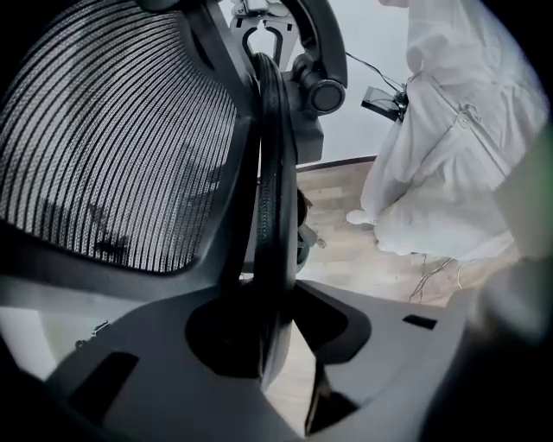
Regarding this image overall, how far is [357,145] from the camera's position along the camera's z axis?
0.826m

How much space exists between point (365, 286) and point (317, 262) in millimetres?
403

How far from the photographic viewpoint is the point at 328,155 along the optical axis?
0.971 meters

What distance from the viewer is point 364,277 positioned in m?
0.797

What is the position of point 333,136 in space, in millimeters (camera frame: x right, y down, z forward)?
(417, -608, 810)

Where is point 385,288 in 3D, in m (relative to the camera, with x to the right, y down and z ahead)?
(0.791, 0.500, 0.717)

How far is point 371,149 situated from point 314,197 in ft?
2.026

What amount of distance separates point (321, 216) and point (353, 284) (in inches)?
22.54

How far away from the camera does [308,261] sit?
3.190 ft

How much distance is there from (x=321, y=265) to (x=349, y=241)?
276mm

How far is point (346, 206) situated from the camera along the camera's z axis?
94.5cm

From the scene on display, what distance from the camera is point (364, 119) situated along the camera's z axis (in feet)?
2.082

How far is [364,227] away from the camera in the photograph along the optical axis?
0.870 meters

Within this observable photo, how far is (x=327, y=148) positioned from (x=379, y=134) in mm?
415

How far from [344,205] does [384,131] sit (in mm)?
640

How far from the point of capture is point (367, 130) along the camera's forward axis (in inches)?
27.50

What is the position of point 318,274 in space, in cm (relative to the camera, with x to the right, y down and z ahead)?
(31.7, 41.2, 92.3)

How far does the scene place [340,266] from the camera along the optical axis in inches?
34.51
